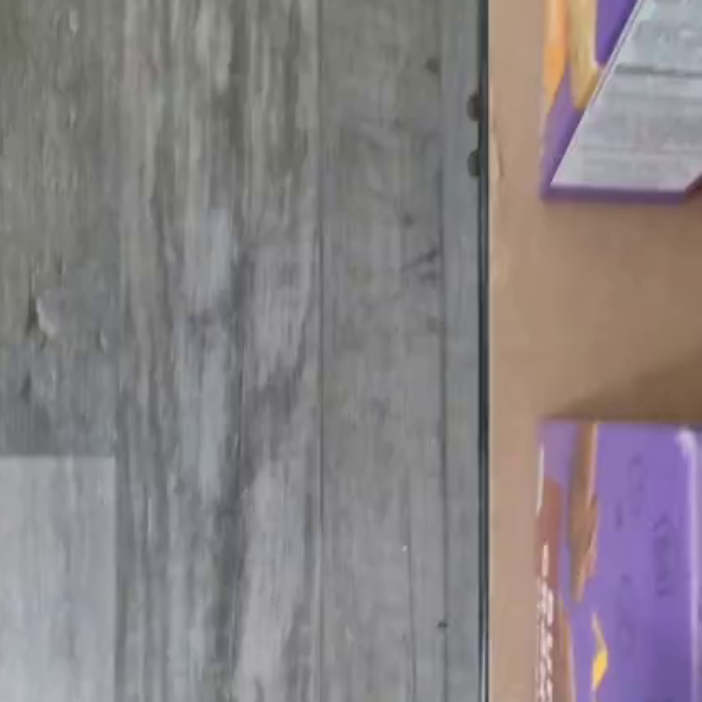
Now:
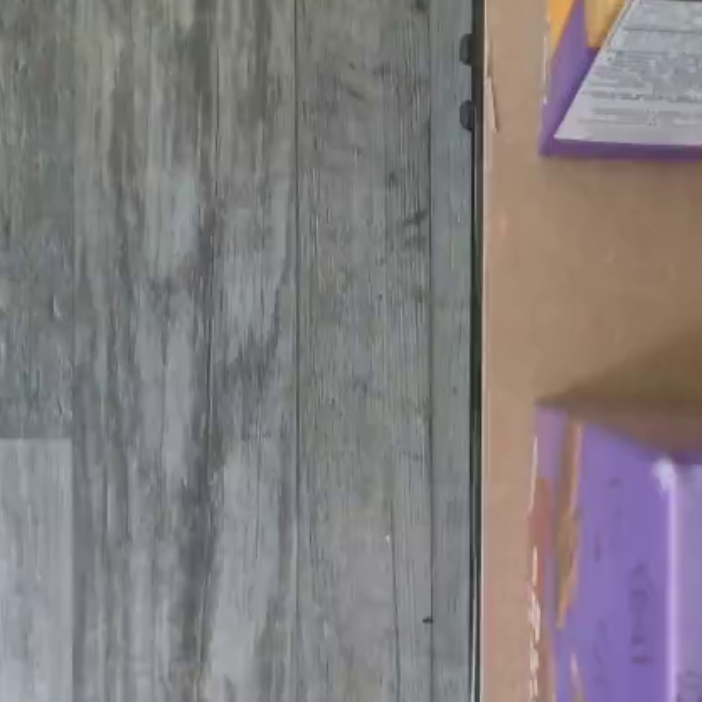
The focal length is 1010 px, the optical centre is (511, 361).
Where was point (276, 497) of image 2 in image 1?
[302, 511]
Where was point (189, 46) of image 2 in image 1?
[224, 104]
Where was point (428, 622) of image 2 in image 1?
[442, 626]
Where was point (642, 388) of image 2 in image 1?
[633, 406]
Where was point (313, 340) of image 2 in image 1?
[336, 367]
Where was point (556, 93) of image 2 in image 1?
[551, 146]
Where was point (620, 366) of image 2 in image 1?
[613, 387]
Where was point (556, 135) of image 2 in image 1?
[553, 181]
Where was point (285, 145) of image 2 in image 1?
[311, 191]
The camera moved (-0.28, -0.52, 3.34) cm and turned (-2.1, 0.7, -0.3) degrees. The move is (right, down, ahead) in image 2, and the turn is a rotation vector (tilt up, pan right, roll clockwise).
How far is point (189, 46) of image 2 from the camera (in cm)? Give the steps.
Same point in image 1: (224, 104)
Lens distortion: small
Corrected for the turn = (224, 104) rotated by (2.1, -0.7, 0.3) degrees = (209, 62)
Disparity in x = 209 − 189 = 20 px
Pixels from centre = 209 − 511 = -302 px
Depth = (focal length × move right − pixels from centre × move ahead) ÷ disparity = (1010 × (-0.28) − (-302) × 3.34) ÷ 20 = (-282.8 − (-1008.68)) ÷ 20 = 725.88 ÷ 20 = 36.3 cm
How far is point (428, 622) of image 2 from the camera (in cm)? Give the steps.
Same point in image 1: (442, 626)
Lens distortion: small
Corrected for the turn = (442, 626) rotated by (2.1, -0.7, 0.3) degrees = (429, 587)
Disparity in y = 587 − 622 = -35 px
Pixels from centre = 587 − 361 = 226 px
Depth = (focal length × move down − pixels from centre × move ahead) ÷ disparity = (1010 × (-0.52) − 226 × 3.34) ÷ (-35) = (-525.2 − 754.84) ÷ (-35) = -1280.04 ÷ (-35) = 36.6 cm
